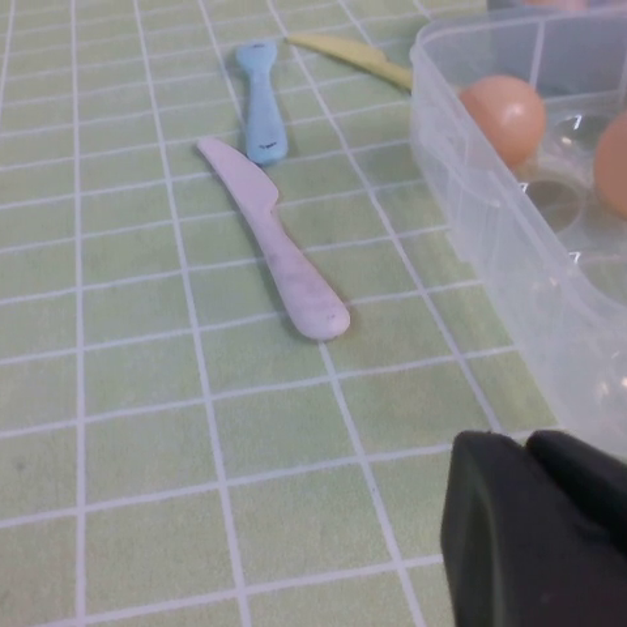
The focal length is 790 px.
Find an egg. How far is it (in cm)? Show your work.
Pixel: (506, 107)
Opposite edges: (486, 78), (535, 149)
Span in pixels = sqrt((535 - 486)**2 + (149 - 78)**2) = 86 px
Actual span ~ 3.9 cm
Distance = focal length * actual span / span in pixels = 790 * 3.9 / 86 = 35.8 cm
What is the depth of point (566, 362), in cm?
25.3
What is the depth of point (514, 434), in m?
0.271
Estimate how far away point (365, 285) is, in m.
0.336
